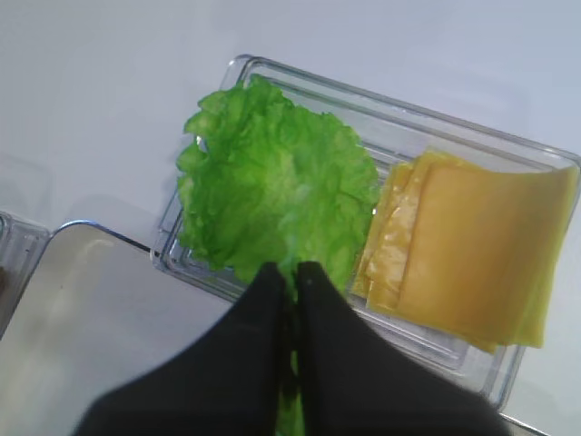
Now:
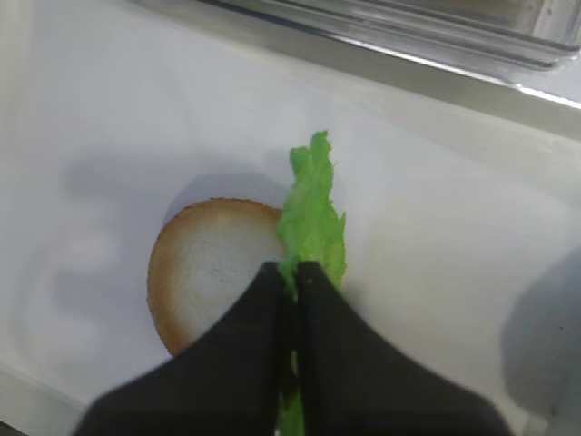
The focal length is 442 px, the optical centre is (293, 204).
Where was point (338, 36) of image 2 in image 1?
hidden
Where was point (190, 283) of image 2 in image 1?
out of view
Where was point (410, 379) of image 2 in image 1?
on the gripper
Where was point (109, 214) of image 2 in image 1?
out of view
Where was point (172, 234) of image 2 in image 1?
out of view
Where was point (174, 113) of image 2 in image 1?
hidden
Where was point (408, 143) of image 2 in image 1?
hidden
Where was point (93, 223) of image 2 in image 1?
out of view
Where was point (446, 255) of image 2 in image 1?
out of view
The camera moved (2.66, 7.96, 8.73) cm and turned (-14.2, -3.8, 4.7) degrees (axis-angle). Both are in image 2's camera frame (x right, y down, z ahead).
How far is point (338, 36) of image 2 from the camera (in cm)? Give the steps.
Same point in image 1: hidden, so can't triangulate
Estimated depth ≈ 20.1 cm
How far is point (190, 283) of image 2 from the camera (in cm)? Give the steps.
Same point in image 1: out of view, so can't triangulate
Estimated depth ≈ 22.3 cm
